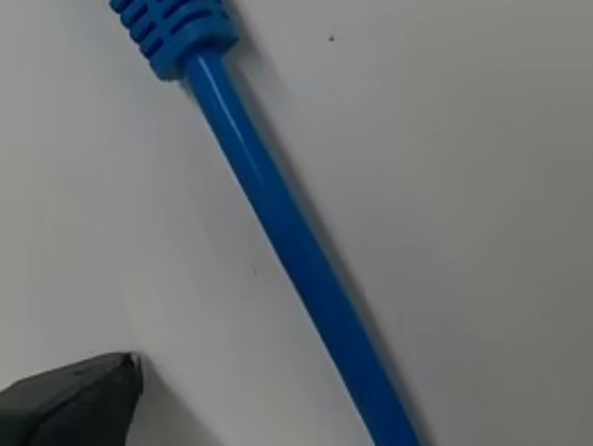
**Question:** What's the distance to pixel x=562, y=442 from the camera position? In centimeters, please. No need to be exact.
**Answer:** Close to 10 cm.

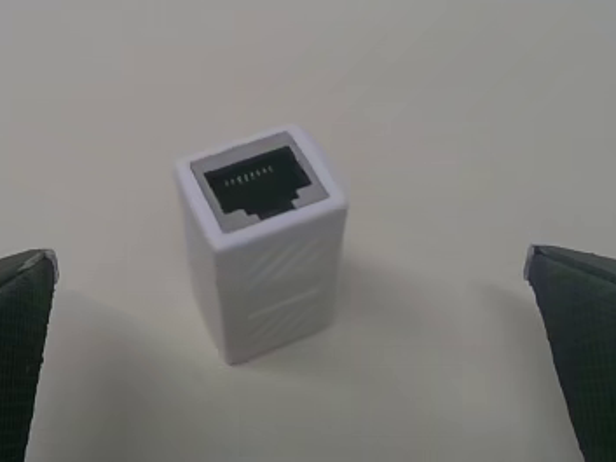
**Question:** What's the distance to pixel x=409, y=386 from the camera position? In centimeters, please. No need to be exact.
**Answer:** Close to 12 cm.

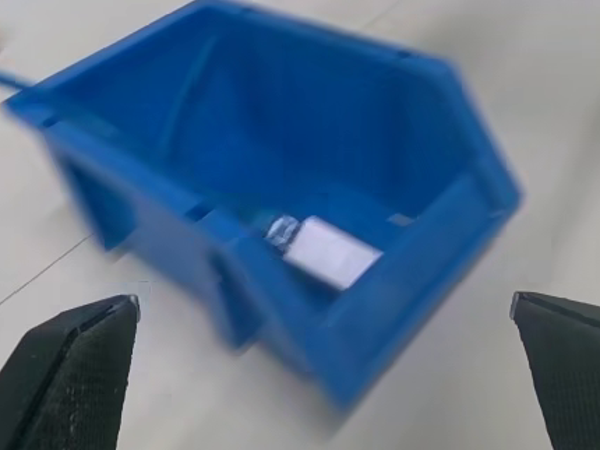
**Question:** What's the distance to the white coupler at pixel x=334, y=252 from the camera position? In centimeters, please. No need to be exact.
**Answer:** Close to 23 cm.

